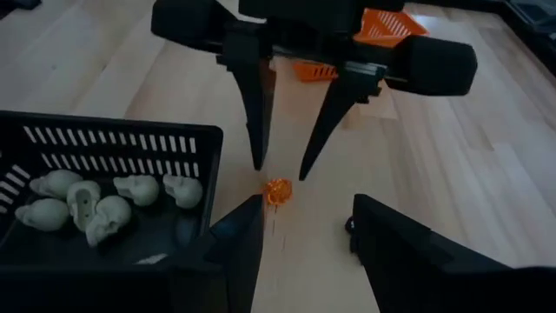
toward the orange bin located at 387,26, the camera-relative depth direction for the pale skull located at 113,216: farther
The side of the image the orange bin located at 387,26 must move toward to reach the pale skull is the left.
